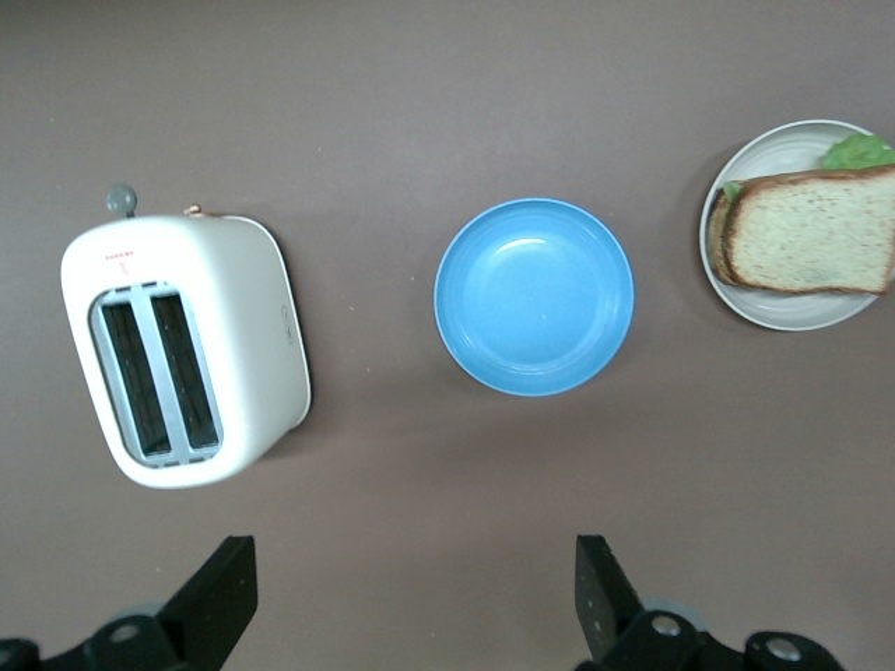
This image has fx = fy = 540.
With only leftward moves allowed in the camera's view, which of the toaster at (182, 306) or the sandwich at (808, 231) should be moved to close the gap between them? the sandwich
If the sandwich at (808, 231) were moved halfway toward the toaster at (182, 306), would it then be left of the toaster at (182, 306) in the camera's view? no
